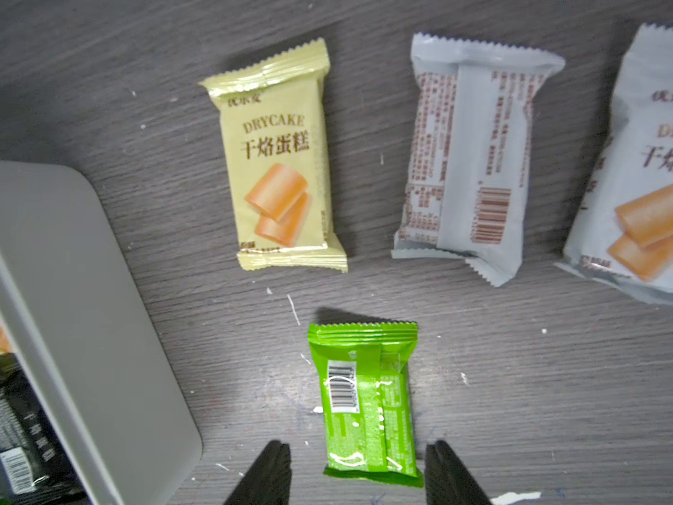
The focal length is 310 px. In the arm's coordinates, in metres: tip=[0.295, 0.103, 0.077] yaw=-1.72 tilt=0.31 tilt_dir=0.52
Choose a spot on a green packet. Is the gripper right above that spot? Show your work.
Green packet: pixel (359, 353)
Going straight down, the gripper lands at: (391, 365)
Offset right in the image ≈ -0.018 m
Offset up in the image ≈ 0.002 m
Image right, in the arm's axes = (cos(yaw), sin(yaw)) = (cos(-1.72), sin(-1.72)) = (-0.149, -0.989)
Image up, in the arm's axes = (-sin(yaw), cos(yaw)) = (0.989, -0.149)
Move = offset right × image right + offset up × image up = -0.018 × (-0.149, -0.989) + 0.002 × (0.989, -0.149) = (0.005, 0.018) m
Goal = tip + move = (0.295, 0.103) + (0.005, 0.018) = (0.300, 0.121) m
Length of the move = √(0.005² + 0.018²) = 0.019 m
Lined up (within 0.02 m)? 0.019 < 0.02, so yes
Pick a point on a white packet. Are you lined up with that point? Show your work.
White packet: pixel (478, 81)
Going straight down, the gripper lands at: (391, 365)
Offset right in the image ≈ 0.029 m
Offset up in the image ≈ 0.111 m
Image right, in the arm's axes = (cos(yaw), sin(yaw)) = (cos(-1.72), sin(-1.72)) = (-0.149, -0.989)
Image up, in the arm's axes = (-sin(yaw), cos(yaw)) = (0.989, -0.149)
Move = offset right × image right + offset up × image up = 0.029 × (-0.149, -0.989) + 0.111 × (0.989, -0.149) = (0.105, -0.045) m
Goal = tip + move = (0.295, 0.103) + (0.105, -0.045) = (0.400, 0.058) m
Length of the move = √(0.105² + (-0.045)²) = 0.114 m
Lined up (within 0.02 m)? 0.114 ≥ 0.02, so no
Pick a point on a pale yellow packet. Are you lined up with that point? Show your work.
Pale yellow packet: pixel (267, 98)
Going straight down, the gripper lands at: (391, 365)
Offset right in the image ≈ -0.055 m
Offset up in the image ≈ 0.109 m
Image right, in the arm's axes = (cos(yaw), sin(yaw)) = (cos(-1.72), sin(-1.72)) = (-0.149, -0.989)
Image up, in the arm's axes = (-sin(yaw), cos(yaw)) = (0.989, -0.149)
Move = offset right × image right + offset up × image up = -0.055 × (-0.149, -0.989) + 0.109 × (0.989, -0.149) = (0.116, 0.038) m
Goal = tip + move = (0.295, 0.103) + (0.116, 0.038) = (0.411, 0.141) m
Length of the move = √(0.116² + 0.038²) = 0.122 m
Lined up (within 0.02 m)? 0.122 ≥ 0.02, so no
